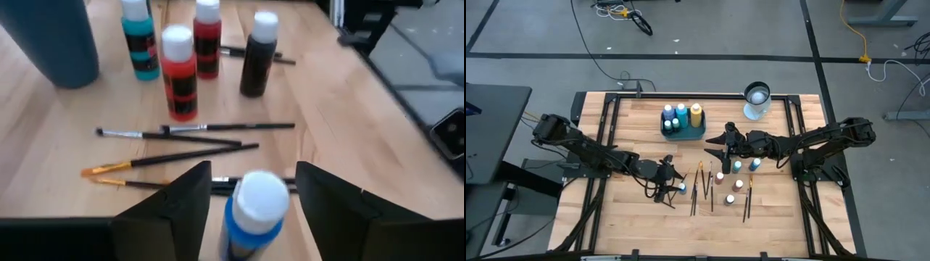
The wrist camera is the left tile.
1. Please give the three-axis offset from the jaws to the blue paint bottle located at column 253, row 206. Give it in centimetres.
0.1 centimeters to the left, then 1.2 centimeters down, then 0.9 centimeters back
